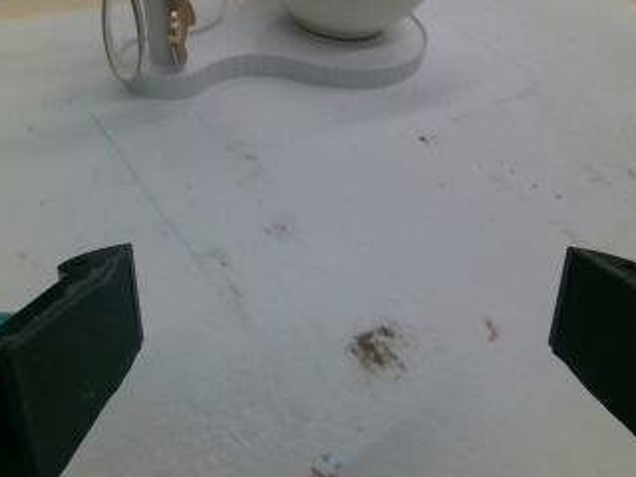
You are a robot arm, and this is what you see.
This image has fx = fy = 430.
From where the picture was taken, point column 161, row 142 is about 0.243 m away.
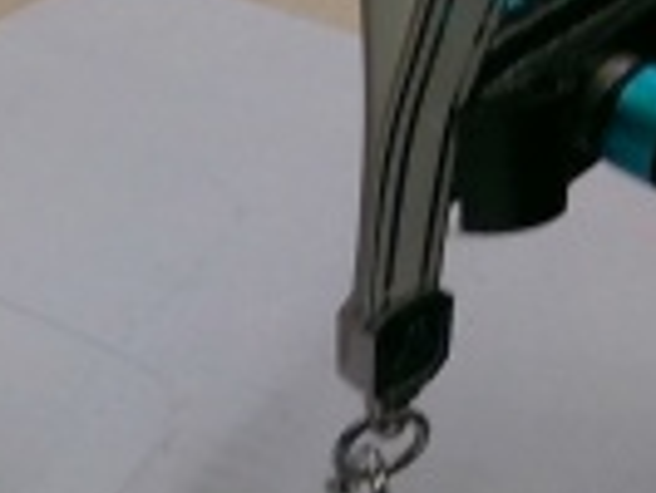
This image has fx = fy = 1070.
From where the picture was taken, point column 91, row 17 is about 0.630 m away.
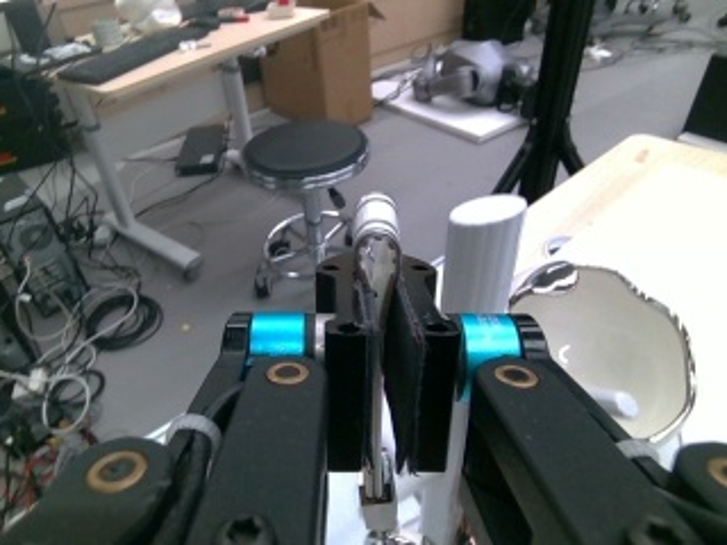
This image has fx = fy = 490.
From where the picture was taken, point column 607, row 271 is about 0.358 m away.
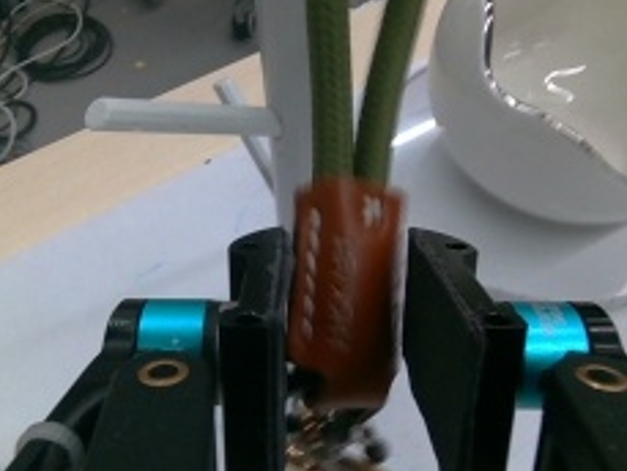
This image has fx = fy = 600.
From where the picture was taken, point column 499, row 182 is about 0.259 m away.
